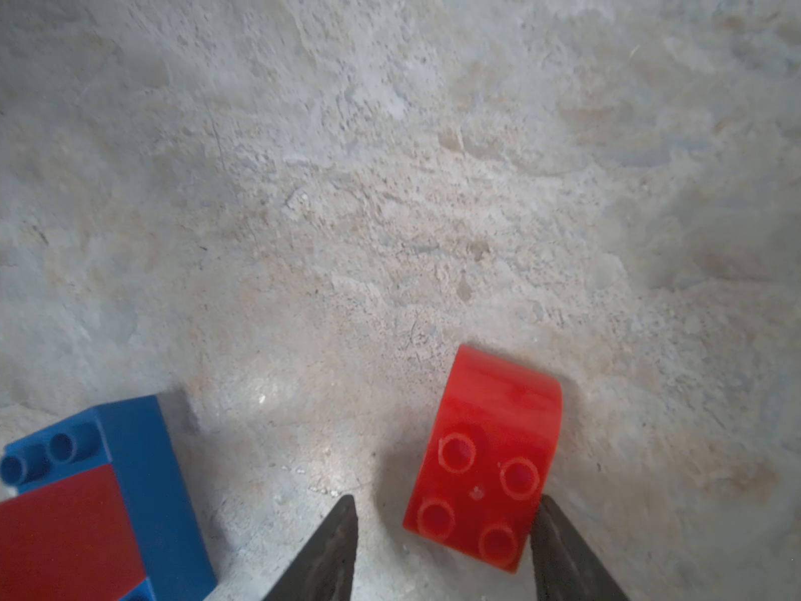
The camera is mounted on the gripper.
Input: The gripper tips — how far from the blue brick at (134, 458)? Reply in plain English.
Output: Distance is 95 mm.
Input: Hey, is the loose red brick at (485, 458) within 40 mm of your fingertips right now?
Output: Yes
